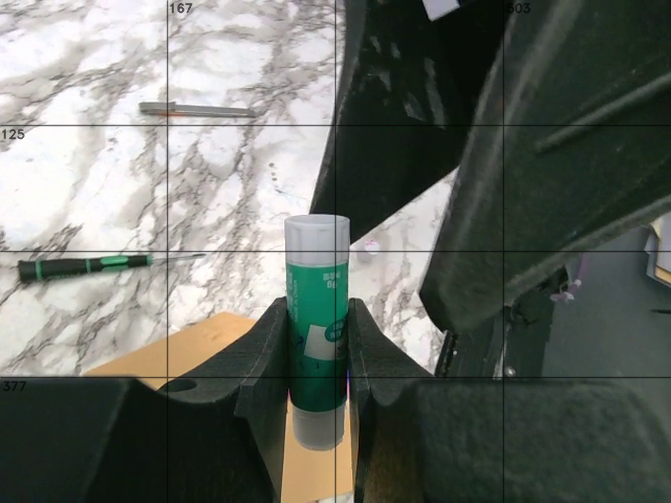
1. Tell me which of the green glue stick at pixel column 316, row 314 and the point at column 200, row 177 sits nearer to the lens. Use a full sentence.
The green glue stick at pixel column 316, row 314 and the point at column 200, row 177 differ in depth, and the closer of them is the green glue stick at pixel column 316, row 314.
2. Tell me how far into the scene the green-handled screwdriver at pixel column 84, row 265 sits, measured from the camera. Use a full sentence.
The estimated depth of the green-handled screwdriver at pixel column 84, row 265 from the camera is 34.7 centimeters.
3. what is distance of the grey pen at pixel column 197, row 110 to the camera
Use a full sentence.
The z-distance from the camera to the grey pen at pixel column 197, row 110 is 47.1 centimeters.
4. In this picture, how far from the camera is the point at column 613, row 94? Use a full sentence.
From the viewpoint of this photo, the point at column 613, row 94 is 7.6 centimeters away.
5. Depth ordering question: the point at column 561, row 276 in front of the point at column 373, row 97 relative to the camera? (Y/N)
N
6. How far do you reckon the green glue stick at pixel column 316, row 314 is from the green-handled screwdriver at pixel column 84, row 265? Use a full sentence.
The actual distance between the green glue stick at pixel column 316, row 314 and the green-handled screwdriver at pixel column 84, row 265 is close to 30.9 centimeters.
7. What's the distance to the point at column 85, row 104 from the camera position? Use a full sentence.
From the viewpoint of this photo, the point at column 85, row 104 is 42.6 centimeters away.
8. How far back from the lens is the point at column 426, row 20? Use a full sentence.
Along the camera's viewing axis, the point at column 426, row 20 is 14.0 centimeters out.
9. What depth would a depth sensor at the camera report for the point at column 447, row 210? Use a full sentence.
From the lens, the point at column 447, row 210 is about 7.6 centimeters away.
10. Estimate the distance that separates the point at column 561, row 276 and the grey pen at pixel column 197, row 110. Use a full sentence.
The direct distance between the point at column 561, row 276 and the grey pen at pixel column 197, row 110 works out to 53.4 centimeters.
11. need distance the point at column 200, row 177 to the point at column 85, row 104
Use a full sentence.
The actual distance between the point at column 200, row 177 and the point at column 85, row 104 is close to 14.0 centimeters.
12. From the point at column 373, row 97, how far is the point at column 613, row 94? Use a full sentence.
The point at column 373, row 97 and the point at column 613, row 94 sit about 7.5 centimeters from each other.
